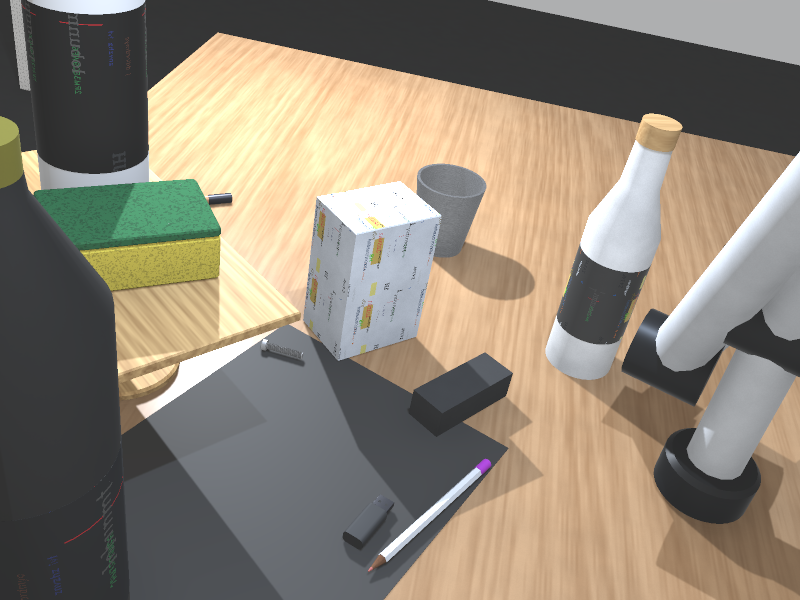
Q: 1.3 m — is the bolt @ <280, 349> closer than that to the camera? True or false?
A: true
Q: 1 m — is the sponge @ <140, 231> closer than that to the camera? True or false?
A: true
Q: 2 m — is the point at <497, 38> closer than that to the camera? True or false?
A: false
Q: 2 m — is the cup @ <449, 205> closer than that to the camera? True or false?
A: true
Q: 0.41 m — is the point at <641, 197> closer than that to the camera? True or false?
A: false
